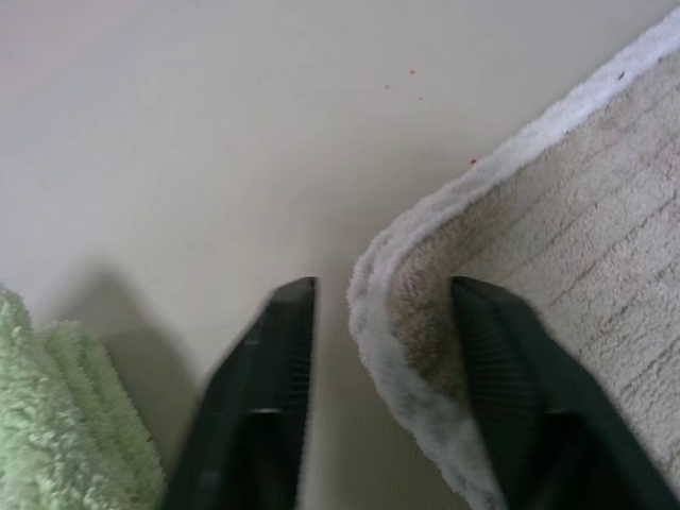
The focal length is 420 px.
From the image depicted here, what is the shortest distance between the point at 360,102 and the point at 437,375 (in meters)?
0.093

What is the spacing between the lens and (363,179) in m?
0.122

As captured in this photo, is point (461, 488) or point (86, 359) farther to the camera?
point (86, 359)

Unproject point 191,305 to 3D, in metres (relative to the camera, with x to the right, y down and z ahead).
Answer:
(-0.045, 0.014, 0.127)

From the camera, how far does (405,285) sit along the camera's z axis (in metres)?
0.093

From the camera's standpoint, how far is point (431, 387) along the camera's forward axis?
0.085m

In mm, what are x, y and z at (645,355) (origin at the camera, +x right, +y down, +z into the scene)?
(65, 20, 89)

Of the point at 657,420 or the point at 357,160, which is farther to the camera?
the point at 357,160

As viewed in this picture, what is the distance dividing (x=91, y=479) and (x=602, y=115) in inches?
5.88

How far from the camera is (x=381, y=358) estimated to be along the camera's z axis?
89 mm

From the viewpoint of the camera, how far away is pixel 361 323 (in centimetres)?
9.5

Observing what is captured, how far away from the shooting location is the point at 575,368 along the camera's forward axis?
6.8 centimetres

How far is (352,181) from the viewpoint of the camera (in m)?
0.124

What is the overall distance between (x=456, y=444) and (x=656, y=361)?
0.047m

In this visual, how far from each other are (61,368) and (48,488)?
31 millimetres

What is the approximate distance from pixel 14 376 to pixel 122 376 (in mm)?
34

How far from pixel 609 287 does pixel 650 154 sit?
0.036m

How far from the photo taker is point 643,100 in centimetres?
10.9

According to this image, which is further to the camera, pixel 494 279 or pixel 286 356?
pixel 494 279

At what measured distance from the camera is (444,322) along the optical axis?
0.284 ft

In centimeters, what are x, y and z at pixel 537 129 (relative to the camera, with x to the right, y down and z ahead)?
(5.2, -3.5, 11.2)
